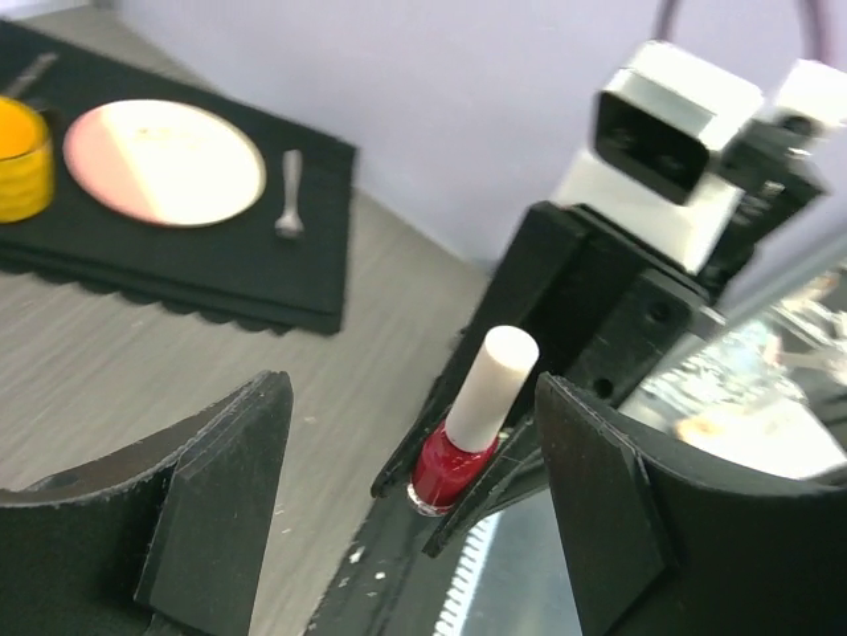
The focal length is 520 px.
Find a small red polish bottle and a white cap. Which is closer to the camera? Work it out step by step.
Small red polish bottle: pixel (457, 451), depth ~ 16.2 cm
White cap: pixel (507, 357), depth ~ 13.4 cm
Comparison: 13.4 < 16.2
Closer: white cap
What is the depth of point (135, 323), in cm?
50.4
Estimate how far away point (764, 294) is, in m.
0.667
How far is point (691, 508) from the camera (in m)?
0.066
